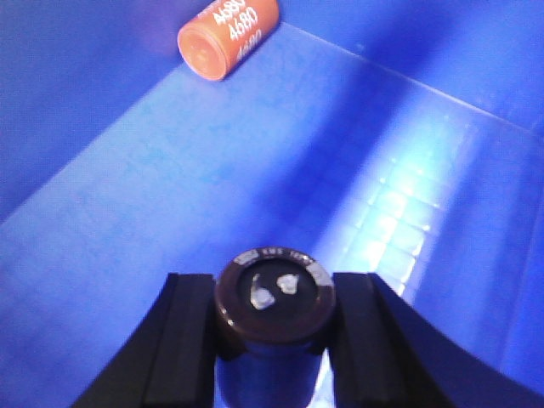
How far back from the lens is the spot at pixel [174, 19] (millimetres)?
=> around 334 millimetres
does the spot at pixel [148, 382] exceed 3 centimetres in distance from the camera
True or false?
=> true
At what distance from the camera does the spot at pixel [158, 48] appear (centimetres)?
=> around 34.1 centimetres
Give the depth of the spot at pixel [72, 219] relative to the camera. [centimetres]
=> around 29.4 centimetres
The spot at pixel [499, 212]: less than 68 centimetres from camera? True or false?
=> true
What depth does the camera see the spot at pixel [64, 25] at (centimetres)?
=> around 28.0 centimetres
